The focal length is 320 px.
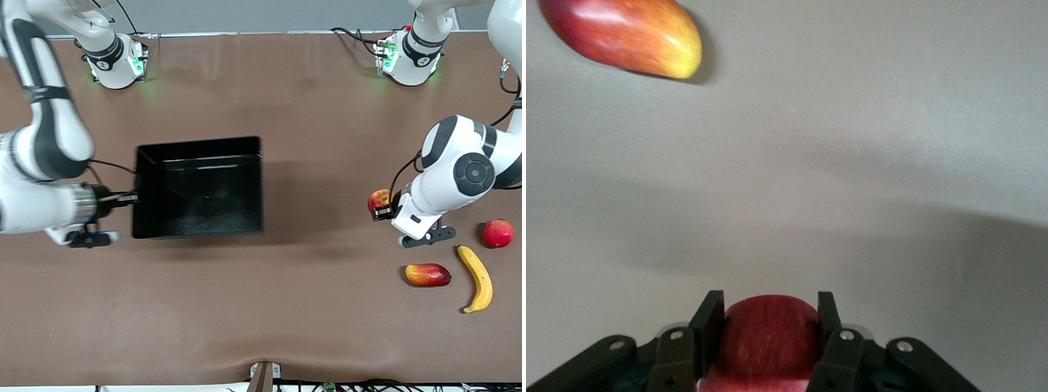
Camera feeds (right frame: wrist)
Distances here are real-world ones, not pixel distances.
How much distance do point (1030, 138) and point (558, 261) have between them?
49.9cm

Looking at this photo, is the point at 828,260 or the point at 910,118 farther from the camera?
the point at 828,260

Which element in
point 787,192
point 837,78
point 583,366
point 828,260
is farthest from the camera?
point 828,260

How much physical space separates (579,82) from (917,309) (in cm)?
41.6

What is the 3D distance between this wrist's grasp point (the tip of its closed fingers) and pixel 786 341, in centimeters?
4.5

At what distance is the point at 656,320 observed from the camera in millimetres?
349

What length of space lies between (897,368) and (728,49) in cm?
27.4

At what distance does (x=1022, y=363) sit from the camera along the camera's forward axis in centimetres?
38.8

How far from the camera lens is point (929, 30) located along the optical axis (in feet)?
0.932

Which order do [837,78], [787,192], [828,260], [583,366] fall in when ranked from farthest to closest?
[828,260], [787,192], [837,78], [583,366]

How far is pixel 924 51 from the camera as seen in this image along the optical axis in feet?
0.947

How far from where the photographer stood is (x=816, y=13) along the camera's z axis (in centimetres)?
27.6

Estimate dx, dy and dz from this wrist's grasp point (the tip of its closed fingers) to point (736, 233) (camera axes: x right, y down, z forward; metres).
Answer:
(-0.044, -0.028, 0.162)

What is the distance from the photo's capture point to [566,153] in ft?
0.977

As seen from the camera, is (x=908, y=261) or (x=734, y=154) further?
(x=908, y=261)

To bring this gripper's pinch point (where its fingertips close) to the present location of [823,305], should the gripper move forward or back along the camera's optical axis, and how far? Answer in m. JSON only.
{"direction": "back", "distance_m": 0.021}

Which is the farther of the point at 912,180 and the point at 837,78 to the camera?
the point at 912,180

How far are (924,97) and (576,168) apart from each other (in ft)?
1.116

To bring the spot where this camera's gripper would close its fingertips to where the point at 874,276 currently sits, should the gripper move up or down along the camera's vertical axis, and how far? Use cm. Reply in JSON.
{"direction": "down", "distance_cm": 2.2}

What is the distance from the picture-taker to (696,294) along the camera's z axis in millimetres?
342

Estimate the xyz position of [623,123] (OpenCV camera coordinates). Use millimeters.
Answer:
(-155, -71, 293)

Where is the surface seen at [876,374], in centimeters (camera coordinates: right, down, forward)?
(2.9, 5.8, 10.4)

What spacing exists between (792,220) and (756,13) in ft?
0.635

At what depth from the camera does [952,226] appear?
335 millimetres

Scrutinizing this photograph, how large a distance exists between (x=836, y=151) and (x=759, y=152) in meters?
0.075

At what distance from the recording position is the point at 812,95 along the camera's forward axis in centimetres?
29.4

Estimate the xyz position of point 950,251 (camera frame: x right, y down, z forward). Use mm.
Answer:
(175, 56, 342)
